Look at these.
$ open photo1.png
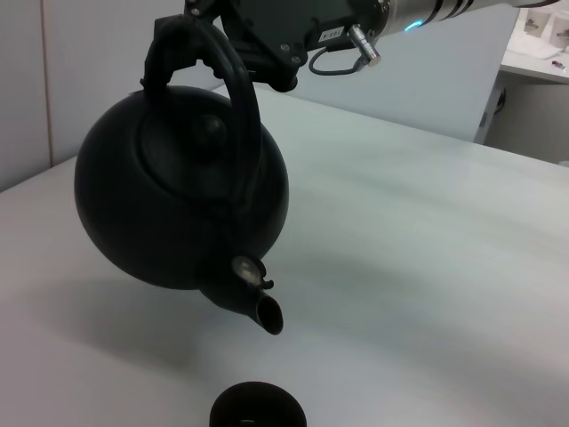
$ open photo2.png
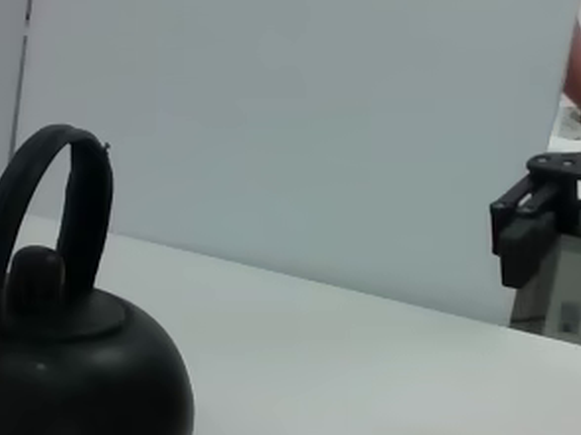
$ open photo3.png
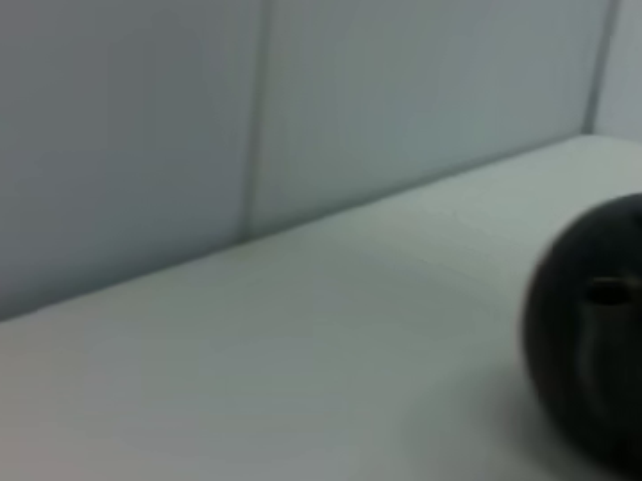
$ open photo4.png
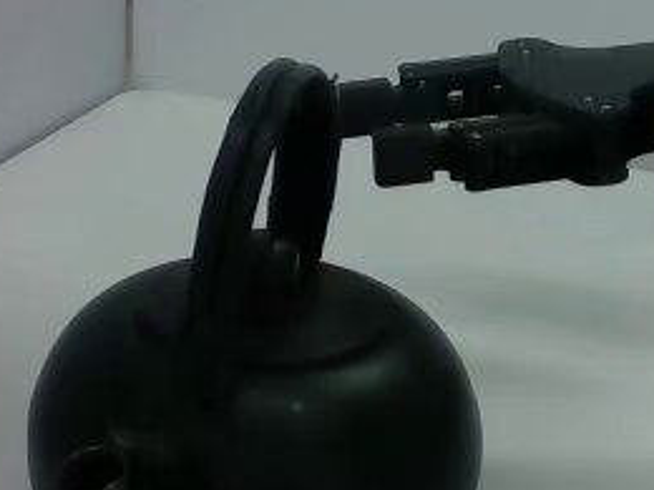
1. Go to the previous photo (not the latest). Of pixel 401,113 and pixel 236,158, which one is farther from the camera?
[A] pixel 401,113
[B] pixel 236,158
A
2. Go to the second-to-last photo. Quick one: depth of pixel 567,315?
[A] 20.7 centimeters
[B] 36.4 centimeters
B
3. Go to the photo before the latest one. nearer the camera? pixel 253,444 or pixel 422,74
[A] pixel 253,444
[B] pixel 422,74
A
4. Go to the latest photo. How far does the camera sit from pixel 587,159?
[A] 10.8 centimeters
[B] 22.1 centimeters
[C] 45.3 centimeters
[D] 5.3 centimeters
C
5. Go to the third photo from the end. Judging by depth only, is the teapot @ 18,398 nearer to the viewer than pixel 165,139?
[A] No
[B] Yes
B
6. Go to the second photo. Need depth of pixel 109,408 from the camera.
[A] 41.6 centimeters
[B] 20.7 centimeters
A
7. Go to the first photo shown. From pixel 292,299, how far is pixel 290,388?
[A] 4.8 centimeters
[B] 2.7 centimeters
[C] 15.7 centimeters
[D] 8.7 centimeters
D
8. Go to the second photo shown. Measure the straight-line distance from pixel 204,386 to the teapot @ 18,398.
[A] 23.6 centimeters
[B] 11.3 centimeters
A
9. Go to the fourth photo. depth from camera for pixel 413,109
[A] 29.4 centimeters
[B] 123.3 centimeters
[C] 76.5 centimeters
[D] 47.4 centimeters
D
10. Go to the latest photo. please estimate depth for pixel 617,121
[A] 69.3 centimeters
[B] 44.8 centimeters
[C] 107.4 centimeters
B
